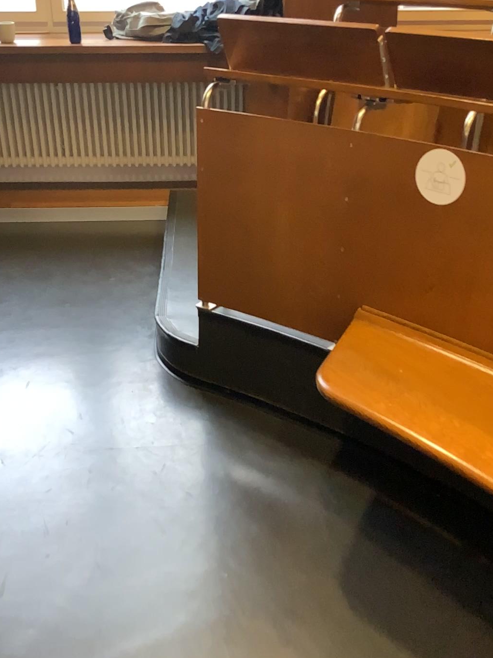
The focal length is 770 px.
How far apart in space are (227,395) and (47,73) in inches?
92.7

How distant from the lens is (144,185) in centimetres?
466

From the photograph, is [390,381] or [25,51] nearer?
[390,381]

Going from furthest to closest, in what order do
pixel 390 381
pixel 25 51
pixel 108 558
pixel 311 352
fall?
pixel 25 51, pixel 311 352, pixel 108 558, pixel 390 381

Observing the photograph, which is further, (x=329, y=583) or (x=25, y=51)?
(x=25, y=51)

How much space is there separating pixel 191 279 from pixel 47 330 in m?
0.64

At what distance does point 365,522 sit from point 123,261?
7.10 ft

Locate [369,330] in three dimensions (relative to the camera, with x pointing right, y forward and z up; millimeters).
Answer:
(338, 2113, -4)

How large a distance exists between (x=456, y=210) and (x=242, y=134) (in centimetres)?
70

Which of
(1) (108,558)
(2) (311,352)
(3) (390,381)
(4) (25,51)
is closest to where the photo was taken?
(3) (390,381)

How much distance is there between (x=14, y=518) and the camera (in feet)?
7.11

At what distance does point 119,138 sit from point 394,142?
9.44ft

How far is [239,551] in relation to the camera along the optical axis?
6.75ft

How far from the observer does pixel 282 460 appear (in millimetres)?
2413

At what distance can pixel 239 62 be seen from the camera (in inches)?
90.9

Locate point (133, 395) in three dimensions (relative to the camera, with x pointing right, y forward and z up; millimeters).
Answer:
(-403, 2751, -238)

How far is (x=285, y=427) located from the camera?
2570mm

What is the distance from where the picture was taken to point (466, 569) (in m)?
2.00

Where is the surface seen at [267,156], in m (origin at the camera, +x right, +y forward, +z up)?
(0.06, 2.25, 0.51)

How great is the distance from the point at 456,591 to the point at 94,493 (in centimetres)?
104

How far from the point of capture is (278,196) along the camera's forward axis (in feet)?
7.48

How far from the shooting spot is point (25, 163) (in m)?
4.58
